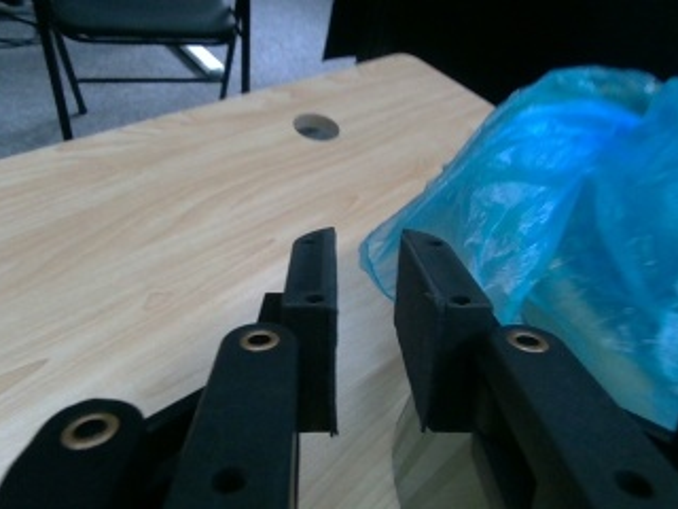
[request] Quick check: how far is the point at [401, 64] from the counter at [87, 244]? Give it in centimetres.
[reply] 47.7 centimetres.
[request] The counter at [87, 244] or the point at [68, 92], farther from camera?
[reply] The point at [68, 92].
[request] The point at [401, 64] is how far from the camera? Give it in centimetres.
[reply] 63.2 centimetres.
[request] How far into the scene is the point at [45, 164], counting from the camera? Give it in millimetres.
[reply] 373 millimetres.
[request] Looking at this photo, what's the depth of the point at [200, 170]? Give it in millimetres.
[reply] 407 millimetres.
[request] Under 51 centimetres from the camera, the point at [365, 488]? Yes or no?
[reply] Yes.
